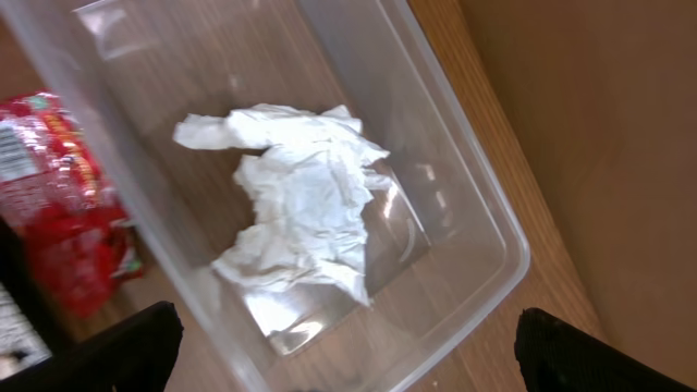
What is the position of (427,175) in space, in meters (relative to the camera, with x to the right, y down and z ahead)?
(0.061, -0.016, 0.278)

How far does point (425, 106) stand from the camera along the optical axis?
0.783 feet

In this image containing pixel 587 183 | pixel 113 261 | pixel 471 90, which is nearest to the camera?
pixel 113 261

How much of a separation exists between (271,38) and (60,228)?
19.9cm

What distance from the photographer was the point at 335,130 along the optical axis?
0.249 metres

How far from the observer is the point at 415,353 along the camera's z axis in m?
0.208

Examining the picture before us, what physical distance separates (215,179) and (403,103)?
149 mm

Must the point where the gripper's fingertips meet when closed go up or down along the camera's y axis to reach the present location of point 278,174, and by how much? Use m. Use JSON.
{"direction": "up", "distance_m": 0.049}

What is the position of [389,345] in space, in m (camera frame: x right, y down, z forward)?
(0.033, 0.126, 0.298)

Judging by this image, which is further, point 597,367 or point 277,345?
point 277,345

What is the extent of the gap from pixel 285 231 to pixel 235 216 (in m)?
0.042

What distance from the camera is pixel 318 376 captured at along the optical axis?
275 millimetres

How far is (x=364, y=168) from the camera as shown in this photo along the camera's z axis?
0.979 feet

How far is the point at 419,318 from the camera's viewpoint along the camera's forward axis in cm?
31.0

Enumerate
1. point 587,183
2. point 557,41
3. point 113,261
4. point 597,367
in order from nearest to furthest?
1. point 597,367
2. point 113,261
3. point 557,41
4. point 587,183

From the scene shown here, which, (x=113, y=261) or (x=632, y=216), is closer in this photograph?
(x=113, y=261)

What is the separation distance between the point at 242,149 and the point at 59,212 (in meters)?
0.119

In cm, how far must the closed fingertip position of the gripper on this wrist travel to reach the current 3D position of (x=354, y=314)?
20.4

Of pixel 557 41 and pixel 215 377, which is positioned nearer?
pixel 215 377

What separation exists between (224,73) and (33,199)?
148mm

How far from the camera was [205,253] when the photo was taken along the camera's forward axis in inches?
10.08

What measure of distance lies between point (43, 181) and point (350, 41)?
8.94 inches

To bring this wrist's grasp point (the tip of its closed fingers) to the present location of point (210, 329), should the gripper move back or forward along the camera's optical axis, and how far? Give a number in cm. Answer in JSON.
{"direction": "forward", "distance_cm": 7.2}

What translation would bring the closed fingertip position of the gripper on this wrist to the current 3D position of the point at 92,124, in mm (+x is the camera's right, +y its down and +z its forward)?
(-117, -67, 66)

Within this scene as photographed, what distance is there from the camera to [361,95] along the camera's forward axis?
0.299m

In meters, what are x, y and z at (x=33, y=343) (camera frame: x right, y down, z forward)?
(-0.195, 0.091, 0.216)

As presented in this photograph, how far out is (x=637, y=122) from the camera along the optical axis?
10.20 inches
